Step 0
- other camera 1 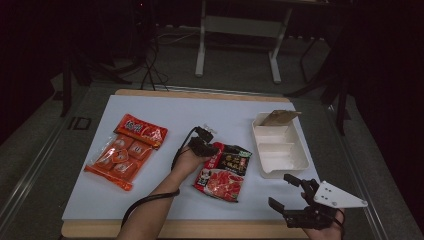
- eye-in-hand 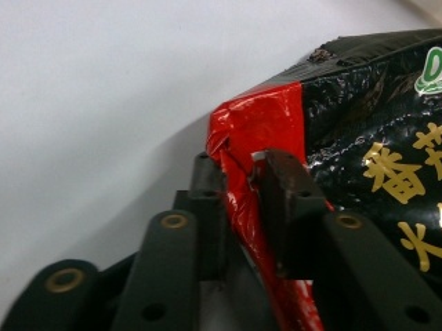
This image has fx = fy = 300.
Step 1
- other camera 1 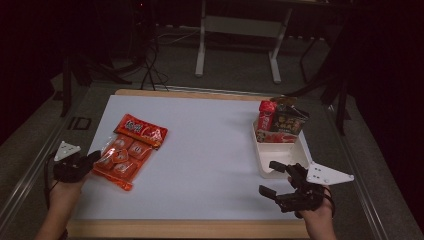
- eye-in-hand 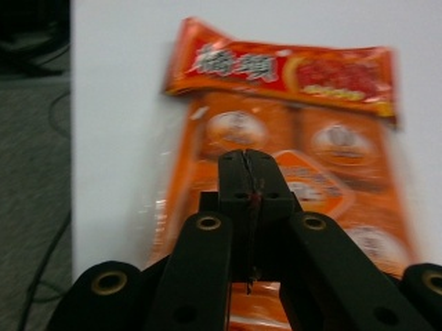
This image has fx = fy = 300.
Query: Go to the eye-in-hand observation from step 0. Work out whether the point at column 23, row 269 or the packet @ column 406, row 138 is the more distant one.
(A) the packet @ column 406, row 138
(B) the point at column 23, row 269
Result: A
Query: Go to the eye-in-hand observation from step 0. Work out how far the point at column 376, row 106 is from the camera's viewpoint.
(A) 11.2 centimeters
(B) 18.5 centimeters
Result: A
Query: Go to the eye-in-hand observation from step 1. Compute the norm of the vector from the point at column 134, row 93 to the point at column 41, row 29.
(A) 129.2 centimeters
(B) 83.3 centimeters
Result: A
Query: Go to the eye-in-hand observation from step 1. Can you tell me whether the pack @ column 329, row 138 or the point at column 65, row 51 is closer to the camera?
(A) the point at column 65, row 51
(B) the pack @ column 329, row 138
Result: B
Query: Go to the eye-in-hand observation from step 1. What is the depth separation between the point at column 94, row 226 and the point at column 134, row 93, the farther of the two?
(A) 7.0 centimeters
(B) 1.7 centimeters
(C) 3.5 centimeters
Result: A
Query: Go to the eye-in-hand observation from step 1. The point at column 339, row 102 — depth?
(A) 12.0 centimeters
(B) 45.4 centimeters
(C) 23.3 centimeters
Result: C
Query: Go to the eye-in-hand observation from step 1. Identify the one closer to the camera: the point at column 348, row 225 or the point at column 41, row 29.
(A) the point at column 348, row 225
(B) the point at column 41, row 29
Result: A
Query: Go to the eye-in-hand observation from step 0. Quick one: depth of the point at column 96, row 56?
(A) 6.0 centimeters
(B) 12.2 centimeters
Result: B
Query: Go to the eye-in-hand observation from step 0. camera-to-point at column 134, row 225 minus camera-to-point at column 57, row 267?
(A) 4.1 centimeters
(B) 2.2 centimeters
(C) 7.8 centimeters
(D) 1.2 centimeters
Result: A
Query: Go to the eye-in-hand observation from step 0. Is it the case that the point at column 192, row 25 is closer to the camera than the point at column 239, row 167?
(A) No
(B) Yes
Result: A
